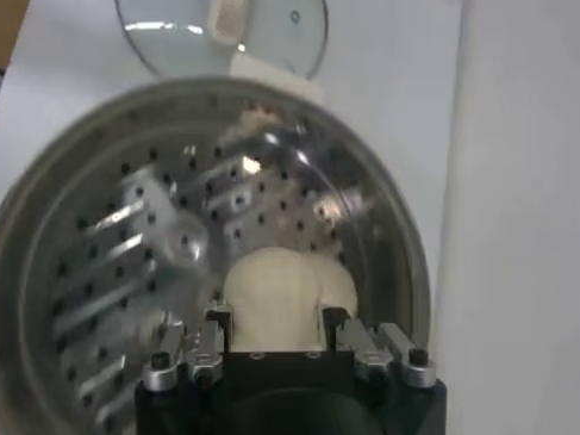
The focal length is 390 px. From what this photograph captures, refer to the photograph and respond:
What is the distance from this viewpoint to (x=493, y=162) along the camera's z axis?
0.56 m

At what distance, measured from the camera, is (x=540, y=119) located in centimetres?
50.6

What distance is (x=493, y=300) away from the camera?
50.7 cm

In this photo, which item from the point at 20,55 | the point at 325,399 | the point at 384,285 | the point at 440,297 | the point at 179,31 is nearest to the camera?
the point at 325,399

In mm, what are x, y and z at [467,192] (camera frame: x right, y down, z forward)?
(256, -36, 591)

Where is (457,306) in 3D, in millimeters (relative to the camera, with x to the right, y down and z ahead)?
(232, 124, 562)

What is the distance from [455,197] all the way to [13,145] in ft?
1.94

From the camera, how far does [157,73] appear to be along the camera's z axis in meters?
0.48

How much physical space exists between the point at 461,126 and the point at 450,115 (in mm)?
28

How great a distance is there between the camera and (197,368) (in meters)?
0.14

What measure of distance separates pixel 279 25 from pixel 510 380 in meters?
0.53

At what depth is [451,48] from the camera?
0.67 m

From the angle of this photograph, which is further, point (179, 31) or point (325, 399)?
point (179, 31)

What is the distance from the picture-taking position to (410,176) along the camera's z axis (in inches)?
23.49

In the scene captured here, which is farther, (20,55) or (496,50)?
(496,50)

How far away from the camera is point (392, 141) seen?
1.951ft

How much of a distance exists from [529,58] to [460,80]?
12.1 centimetres
